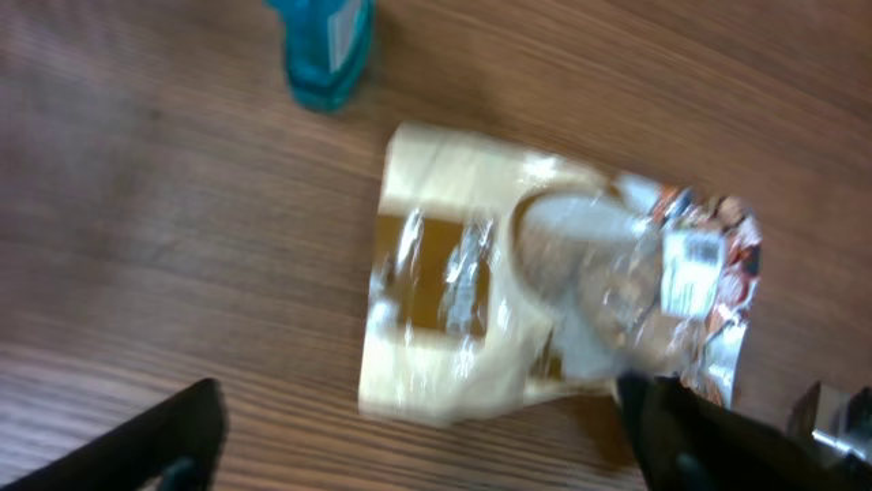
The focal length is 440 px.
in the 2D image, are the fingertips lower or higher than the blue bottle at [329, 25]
lower
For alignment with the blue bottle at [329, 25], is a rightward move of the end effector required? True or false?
false
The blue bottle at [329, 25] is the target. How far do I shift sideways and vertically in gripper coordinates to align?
39 mm left and 74 mm up
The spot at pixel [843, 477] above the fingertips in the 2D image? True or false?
false
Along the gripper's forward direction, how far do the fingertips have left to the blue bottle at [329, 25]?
112 mm
